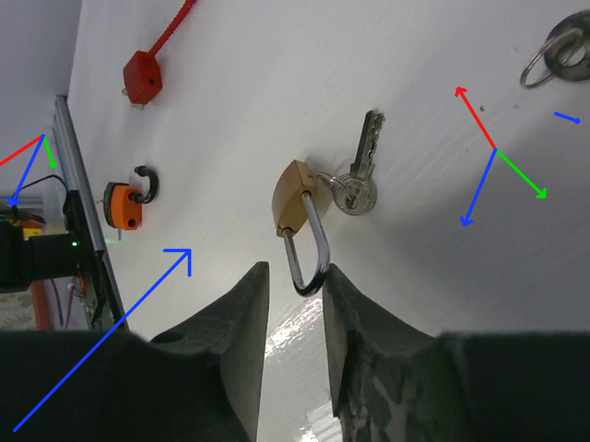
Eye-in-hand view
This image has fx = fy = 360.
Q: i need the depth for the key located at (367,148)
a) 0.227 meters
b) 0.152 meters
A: b) 0.152 meters
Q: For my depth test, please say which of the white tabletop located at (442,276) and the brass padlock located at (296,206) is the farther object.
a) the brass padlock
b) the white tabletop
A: a) the brass padlock
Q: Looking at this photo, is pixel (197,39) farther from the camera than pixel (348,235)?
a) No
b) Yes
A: b) Yes
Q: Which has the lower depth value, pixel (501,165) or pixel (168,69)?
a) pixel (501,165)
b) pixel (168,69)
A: a) pixel (501,165)
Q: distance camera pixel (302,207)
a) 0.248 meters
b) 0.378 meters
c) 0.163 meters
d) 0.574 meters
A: c) 0.163 meters
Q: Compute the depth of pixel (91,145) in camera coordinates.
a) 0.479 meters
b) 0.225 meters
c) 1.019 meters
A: a) 0.479 meters
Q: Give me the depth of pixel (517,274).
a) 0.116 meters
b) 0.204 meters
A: a) 0.116 meters
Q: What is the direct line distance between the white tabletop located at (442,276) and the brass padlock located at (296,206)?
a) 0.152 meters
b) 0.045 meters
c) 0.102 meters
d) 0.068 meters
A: d) 0.068 meters
